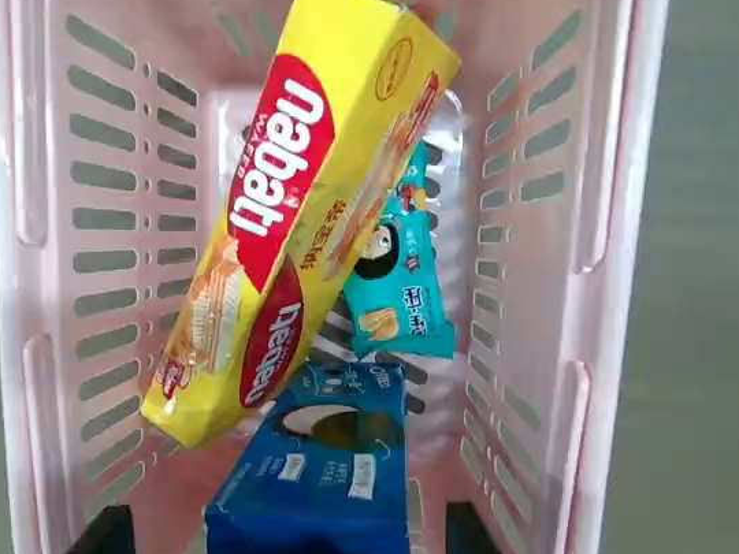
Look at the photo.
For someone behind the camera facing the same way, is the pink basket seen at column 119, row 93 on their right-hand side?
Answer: no
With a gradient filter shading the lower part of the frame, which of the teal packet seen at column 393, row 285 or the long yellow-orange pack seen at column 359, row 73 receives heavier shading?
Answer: the teal packet
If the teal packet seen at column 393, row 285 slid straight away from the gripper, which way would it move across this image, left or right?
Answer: right
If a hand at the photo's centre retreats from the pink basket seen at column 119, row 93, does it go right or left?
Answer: right
